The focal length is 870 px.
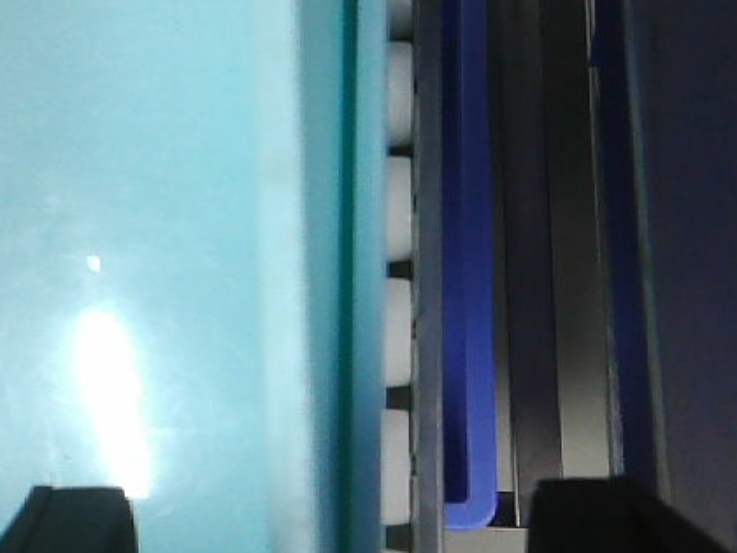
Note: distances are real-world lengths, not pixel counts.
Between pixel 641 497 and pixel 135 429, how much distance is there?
13.4 centimetres

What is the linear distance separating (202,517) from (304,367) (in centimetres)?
12.8

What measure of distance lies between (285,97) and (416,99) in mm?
154

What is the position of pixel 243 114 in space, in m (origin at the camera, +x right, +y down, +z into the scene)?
(-0.030, -0.038, 0.206)

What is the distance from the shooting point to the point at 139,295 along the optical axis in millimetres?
202

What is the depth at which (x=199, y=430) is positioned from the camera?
0.667 feet

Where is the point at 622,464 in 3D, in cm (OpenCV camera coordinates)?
(6.0, 4.5, 21.0)

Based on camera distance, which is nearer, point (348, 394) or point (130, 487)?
point (348, 394)

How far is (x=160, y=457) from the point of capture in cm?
20.3

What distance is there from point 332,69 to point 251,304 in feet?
0.291

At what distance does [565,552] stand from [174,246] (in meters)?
0.133

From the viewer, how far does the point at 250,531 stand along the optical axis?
8.09 inches

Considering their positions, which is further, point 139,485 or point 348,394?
point 139,485

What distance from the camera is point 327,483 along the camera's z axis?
3.92 inches

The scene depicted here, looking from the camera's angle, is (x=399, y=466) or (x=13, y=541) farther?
(x=399, y=466)

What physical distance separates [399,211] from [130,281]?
76 mm

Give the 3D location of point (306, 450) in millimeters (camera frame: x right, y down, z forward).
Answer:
(-7, 18, 91)

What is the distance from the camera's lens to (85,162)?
20.3cm

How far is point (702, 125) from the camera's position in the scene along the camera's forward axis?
0.711 ft

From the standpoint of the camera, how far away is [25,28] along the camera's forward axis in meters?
0.205

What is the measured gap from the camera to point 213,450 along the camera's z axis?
0.668 ft
